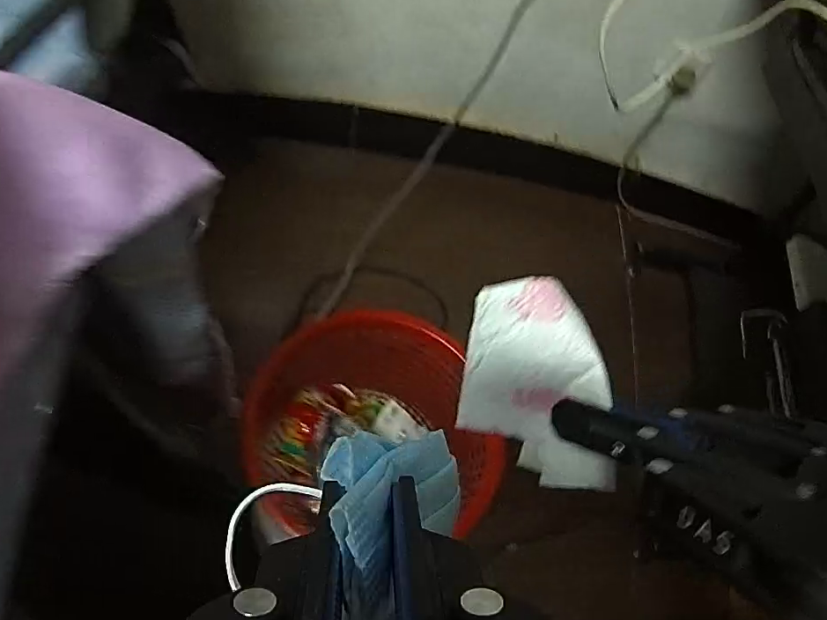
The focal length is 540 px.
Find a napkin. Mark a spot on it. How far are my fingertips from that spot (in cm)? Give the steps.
Where the fingertips would meet: pixel (369, 502), depth ≈ 13.1 cm
Napkin: pixel (533, 352), depth ≈ 20.3 cm
Ahead = object depth − fingertip depth = 20.3 − 13.1 = 7.2 cm
Right of the fingertips ≈ 6.3 cm
Down from the fingertips ≈ -3.8 cm
Total distance = √(ahead² + right² + down²) = √(7.2² + 6.3² + (-3.8)²) = 10.3 cm
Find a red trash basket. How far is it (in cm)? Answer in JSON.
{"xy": [370, 343], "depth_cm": 49.0}
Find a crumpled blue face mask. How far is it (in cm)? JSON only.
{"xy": [365, 519], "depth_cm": 10.8}
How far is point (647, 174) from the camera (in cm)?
99.7
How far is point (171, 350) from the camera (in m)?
0.26
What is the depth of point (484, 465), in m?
0.43
